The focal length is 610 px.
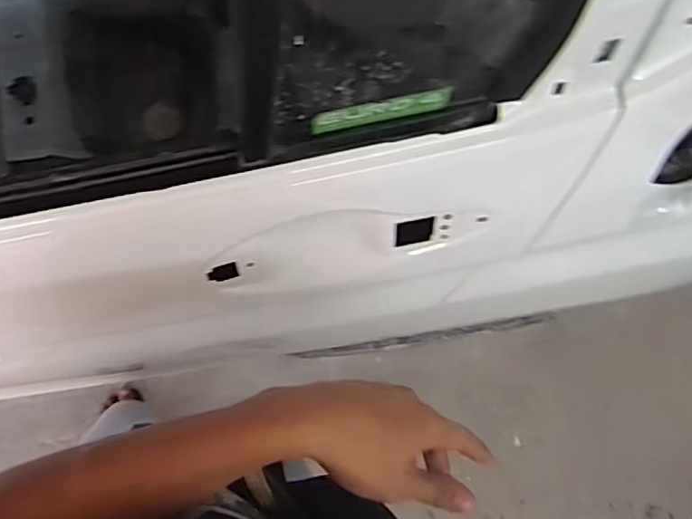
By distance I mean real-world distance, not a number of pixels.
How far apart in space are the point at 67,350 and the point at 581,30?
1.133 meters

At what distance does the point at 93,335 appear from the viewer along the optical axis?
121.9 cm

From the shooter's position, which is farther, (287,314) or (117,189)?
(287,314)

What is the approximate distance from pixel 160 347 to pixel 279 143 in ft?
3.068

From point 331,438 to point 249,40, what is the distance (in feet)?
0.814

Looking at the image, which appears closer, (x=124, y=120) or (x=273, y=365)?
(x=124, y=120)

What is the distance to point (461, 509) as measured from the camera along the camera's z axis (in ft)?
1.310

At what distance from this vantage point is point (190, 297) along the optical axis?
117.7cm

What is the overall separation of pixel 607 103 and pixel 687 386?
1423 mm

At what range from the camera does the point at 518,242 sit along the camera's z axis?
0.599m

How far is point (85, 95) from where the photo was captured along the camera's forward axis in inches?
42.80

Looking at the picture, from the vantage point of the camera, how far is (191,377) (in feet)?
4.835

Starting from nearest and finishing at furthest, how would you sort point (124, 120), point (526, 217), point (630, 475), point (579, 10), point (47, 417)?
1. point (579, 10)
2. point (526, 217)
3. point (124, 120)
4. point (47, 417)
5. point (630, 475)

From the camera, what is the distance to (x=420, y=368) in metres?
1.493

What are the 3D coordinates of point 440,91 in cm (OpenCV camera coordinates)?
(6.7, -12.2, 46.3)

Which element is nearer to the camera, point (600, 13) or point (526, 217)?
point (600, 13)

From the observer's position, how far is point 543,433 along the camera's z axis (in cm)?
160.6

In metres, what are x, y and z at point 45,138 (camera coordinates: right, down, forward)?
(-0.514, -0.208, 1.015)

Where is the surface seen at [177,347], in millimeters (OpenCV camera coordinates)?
(-375, 195, 1315)

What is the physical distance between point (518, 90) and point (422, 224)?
0.448 ft

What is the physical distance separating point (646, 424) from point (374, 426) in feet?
4.937

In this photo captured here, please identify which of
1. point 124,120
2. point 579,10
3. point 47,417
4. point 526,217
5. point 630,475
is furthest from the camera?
point 630,475

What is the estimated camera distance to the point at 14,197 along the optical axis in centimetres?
43.0
